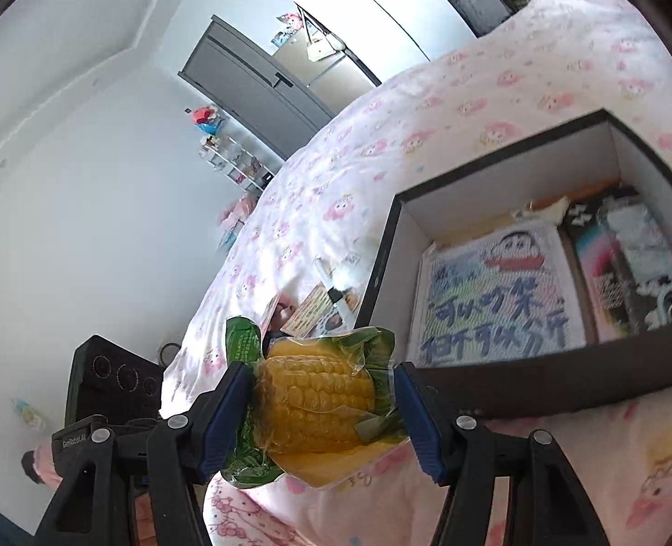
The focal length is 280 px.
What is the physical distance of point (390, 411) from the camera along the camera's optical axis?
11.2cm

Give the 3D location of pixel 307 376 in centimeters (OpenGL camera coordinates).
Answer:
(-1.1, -4.1, -10.6)

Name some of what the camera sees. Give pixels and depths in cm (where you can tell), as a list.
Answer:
- black shoebox [530,382]
- cartoon pouch [499,299]: 20.7 cm

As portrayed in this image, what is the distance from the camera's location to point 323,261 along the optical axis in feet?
1.686

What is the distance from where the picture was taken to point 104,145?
5.378ft

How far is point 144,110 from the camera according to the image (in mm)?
1913

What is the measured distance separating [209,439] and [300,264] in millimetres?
506

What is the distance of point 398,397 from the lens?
0.328ft

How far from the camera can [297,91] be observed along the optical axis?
89.67 inches

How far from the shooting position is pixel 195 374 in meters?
0.552

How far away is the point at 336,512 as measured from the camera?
196mm

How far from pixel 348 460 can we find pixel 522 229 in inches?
9.72

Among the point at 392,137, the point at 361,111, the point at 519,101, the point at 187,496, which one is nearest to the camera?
the point at 187,496

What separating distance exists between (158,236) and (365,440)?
2407 millimetres

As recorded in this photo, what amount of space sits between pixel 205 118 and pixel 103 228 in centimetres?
147.4

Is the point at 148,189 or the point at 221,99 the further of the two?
the point at 221,99

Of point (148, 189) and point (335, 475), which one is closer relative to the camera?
point (335, 475)

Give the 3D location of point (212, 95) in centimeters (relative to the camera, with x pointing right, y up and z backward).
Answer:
(-129.4, 196.4, -240.7)
